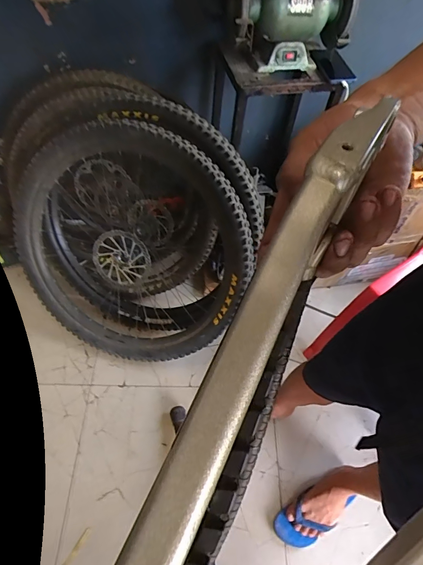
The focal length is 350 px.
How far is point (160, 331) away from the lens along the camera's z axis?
1.221 m

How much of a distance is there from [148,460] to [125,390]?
0.231 metres

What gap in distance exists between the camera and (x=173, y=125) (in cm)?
87.8

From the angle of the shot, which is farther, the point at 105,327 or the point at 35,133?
the point at 105,327

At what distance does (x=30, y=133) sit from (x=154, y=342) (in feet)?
2.361

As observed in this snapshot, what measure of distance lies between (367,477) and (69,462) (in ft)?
2.691

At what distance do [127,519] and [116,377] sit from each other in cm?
39.8

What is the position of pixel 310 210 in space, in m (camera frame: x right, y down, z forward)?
(0.039, -0.028, 0.139)

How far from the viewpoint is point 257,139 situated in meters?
1.283

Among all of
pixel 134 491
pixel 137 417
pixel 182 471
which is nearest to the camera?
pixel 182 471

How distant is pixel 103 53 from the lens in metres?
1.047

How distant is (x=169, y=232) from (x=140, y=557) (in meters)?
1.050

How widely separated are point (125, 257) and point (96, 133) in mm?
326

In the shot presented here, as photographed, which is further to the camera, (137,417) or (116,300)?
(116,300)

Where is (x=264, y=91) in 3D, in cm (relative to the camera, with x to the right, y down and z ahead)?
(13.4, -48.0, 88.6)

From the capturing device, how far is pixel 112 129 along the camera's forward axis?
863mm

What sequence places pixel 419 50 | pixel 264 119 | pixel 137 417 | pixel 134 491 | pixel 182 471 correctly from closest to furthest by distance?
pixel 182 471 < pixel 419 50 < pixel 134 491 < pixel 137 417 < pixel 264 119

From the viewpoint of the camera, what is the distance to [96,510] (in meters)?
0.954

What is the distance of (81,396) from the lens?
3.682 ft

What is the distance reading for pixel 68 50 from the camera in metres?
1.035

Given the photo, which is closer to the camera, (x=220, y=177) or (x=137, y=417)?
(x=220, y=177)

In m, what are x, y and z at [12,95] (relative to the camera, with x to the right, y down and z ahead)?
(-0.652, -0.611, 1.154)

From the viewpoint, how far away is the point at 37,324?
124.0 cm
